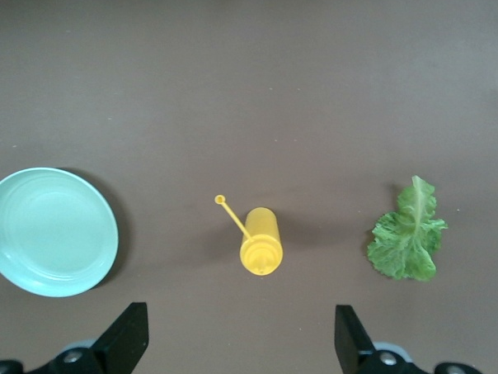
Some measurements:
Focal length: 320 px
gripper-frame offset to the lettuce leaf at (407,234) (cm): right: 23, down: 4, forward: 31
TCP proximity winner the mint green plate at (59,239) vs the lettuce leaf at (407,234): lettuce leaf
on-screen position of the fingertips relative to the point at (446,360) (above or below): above
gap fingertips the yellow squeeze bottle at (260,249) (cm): 18
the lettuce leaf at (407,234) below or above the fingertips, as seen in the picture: above
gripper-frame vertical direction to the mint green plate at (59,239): down
